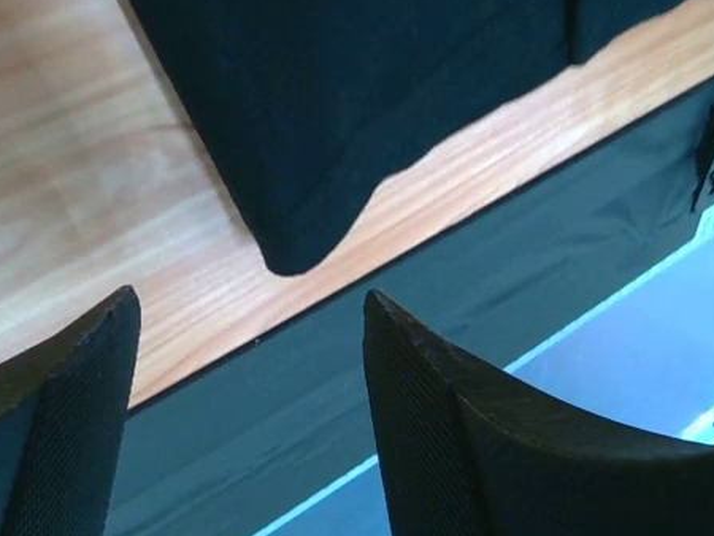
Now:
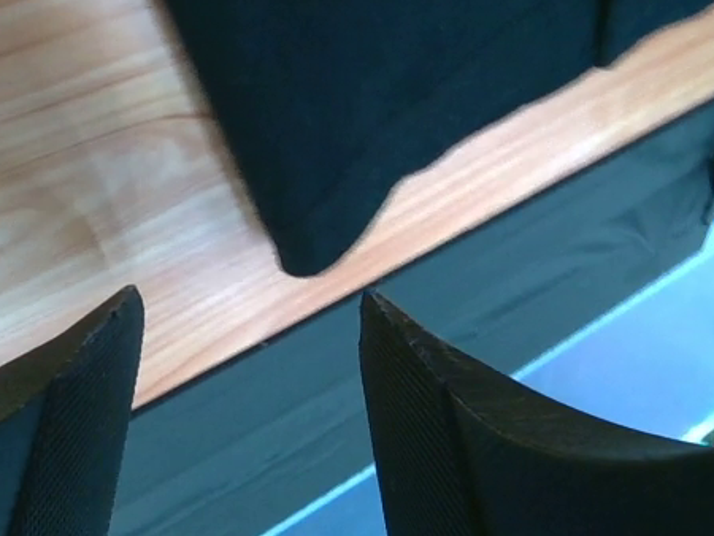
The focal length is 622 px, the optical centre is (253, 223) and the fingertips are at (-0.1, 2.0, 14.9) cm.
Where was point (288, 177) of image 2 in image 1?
[270, 181]
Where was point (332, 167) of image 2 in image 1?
[313, 170]
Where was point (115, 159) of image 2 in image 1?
[105, 169]
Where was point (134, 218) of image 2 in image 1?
[127, 222]
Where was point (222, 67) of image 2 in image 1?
[201, 81]
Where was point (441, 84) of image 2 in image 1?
[417, 89]
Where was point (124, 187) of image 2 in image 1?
[116, 195]
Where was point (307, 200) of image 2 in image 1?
[288, 202]
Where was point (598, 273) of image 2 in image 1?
[590, 263]
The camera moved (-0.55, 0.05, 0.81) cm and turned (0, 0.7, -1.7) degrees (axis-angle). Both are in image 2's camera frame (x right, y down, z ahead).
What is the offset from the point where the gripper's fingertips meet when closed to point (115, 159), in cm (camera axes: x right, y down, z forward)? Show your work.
Same point in image 1: (105, 169)
Lens distortion: small
Without the rotation = (105, 169) rotated by (0, -0.7, 1.7) degrees = (99, 164)
Parallax in x = 99 - 115 = -16 px
Pixels from centre = 99 - 253 = -154 px
Depth = (focal length * move right - pixels from centre * move ahead) / parallax = (622 * (-0.55) - (-154) * 0.81) / (-16) = (-342.1 - (-124.74)) / (-16) = -217.36 / (-16) = 13.6 cm
Right of the camera = (x - centre x) * depth / focal length = (115 - 253) * 13.6 / 622 = -3.0 cm
Down from the camera = (y - centre y) * depth / focal length = (159 - 223) * 13.6 / 622 = -1.4 cm
From the fingertips = (right, down, depth) - fingertips = (-3.0, -1.4, 13.6) - (-0.1, 2.0, 14.9) = (-2.9, -3.4, -1.3) cm
Is that point where the fingertips would close? no
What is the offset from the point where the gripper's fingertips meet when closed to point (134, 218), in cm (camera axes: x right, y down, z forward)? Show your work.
Same point in image 1: (127, 222)
Lens distortion: small
Without the rotation = (127, 222) rotated by (0, -0.7, 1.7) degrees = (119, 218)
Parallax in x = 119 - 134 = -15 px
Pixels from centre = 119 - 253 = -134 px
Depth = (focal length * move right - pixels from centre * move ahead) / parallax = (622 * (-0.55) - (-134) * 0.81) / (-15) = (-342.1 - (-108.54)) / (-15) = -233.56 / (-15) = 15.6 cm
Right of the camera = (x - centre x) * depth / focal length = (134 - 253) * 15.6 / 622 = -3.0 cm
Down from the camera = (y - centre y) * depth / focal length = (218 - 223) * 15.6 / 622 = -0.1 cm
From the fingertips = (right, down, depth) - fingertips = (-3.0, -0.1, 15.6) - (-0.1, 2.0, 14.9) = (-2.9, -2.1, 0.7) cm
Is that point where the fingertips would close? no
